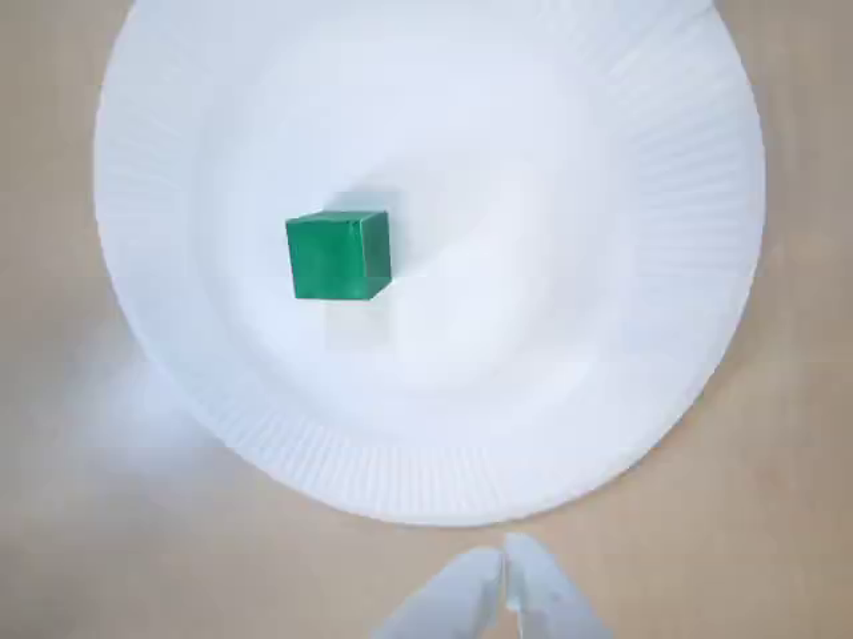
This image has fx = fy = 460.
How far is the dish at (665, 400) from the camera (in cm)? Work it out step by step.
True size ≈ 18.5 cm
Edges: (105, 262), (756, 262)
Size in pixels = 756 − 105 = 651 px
Depth = focal length × true size ÷ size in pixels = 460 × 18.5 ÷ 651 = 13.1 cm
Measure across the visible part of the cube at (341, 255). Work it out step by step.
True size ≈ 3.0 cm
Edges: (289, 257), (389, 255)
Size in pixels = √((389 − 289)² + (257 − 255)²) = 100 px
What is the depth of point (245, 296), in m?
0.16
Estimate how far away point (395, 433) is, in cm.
16.4
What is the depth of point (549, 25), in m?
0.11
